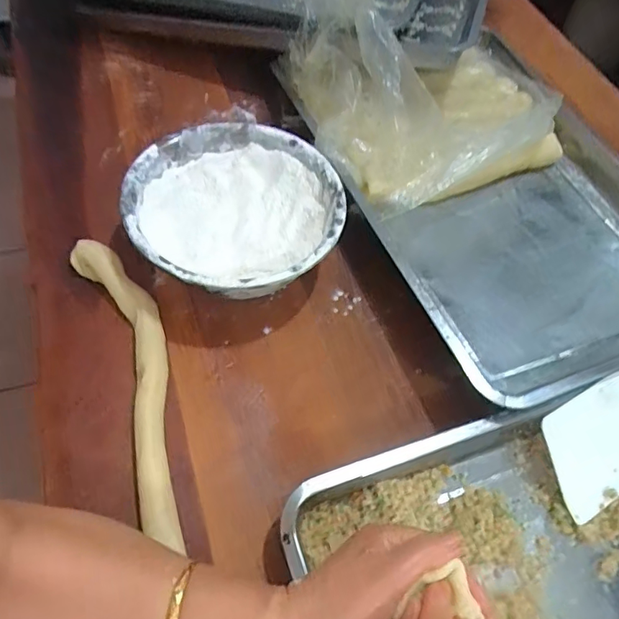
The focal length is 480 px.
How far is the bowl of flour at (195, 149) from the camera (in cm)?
53.6
